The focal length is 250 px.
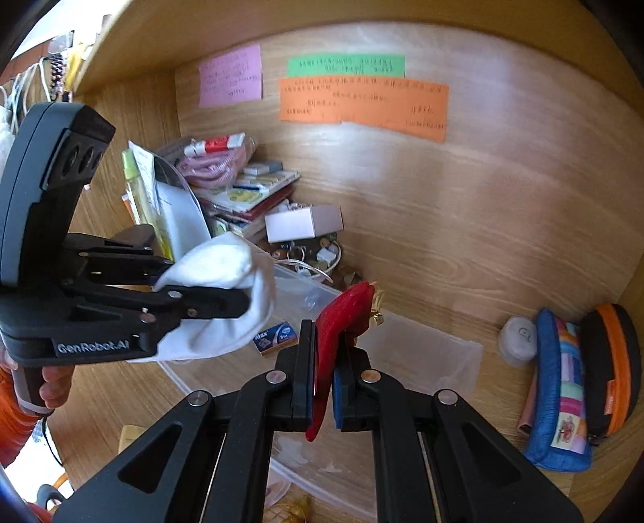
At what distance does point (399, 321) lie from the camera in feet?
0.679

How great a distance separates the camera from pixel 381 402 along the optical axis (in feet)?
0.219

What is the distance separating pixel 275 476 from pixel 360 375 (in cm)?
17.3

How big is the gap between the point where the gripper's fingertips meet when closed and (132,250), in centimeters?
14.3

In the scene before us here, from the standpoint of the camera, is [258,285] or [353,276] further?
[353,276]

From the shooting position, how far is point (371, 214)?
305 mm

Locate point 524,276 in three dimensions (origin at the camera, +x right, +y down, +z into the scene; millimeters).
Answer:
(252, 10, 227)

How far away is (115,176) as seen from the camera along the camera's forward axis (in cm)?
31.0

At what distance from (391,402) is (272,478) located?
0.181 meters

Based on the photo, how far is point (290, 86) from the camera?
0.254 metres

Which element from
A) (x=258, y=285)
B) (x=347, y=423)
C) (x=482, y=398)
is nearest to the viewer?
(x=347, y=423)

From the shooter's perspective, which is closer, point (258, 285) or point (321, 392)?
point (321, 392)

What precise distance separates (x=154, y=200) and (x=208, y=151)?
0.379 ft

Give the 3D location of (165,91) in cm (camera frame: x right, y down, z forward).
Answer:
(-29.2, -33.7, 31.7)

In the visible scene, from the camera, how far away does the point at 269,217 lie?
11.85 inches

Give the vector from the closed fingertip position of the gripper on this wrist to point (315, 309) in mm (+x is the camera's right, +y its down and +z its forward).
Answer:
(-4, 15, 175)

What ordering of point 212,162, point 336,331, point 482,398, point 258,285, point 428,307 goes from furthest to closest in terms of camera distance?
1. point 428,307
2. point 212,162
3. point 482,398
4. point 258,285
5. point 336,331

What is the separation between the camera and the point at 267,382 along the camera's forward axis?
0.076 meters

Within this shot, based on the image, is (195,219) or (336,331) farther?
(195,219)

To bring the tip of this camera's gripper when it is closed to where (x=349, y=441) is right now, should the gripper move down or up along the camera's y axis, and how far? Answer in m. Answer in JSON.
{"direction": "down", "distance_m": 0.123}

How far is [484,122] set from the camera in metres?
0.173

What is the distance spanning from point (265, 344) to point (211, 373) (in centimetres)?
7.3

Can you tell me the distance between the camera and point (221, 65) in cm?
26.9

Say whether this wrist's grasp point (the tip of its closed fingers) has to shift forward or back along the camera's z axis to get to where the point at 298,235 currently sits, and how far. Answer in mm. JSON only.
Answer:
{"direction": "forward", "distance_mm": 155}

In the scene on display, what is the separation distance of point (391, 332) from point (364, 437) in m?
0.105

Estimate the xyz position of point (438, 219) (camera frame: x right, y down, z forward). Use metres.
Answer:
(0.140, -0.056, 0.261)

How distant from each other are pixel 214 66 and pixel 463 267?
0.474 m
